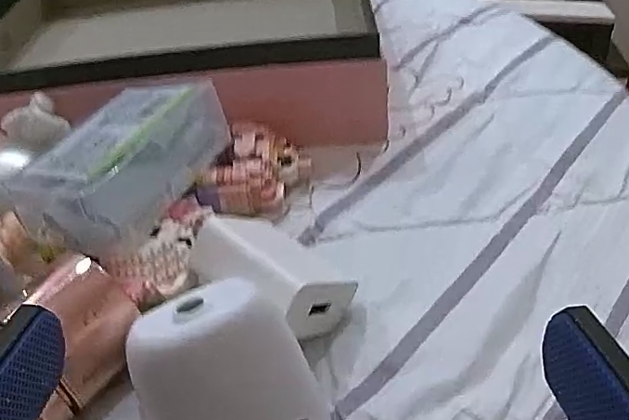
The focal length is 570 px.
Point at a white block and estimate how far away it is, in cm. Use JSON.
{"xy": [293, 277], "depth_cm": 18.5}
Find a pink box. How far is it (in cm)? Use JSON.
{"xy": [267, 13], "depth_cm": 43.5}
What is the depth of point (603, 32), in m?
1.156
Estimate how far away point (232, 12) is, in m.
0.445
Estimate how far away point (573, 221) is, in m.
0.231
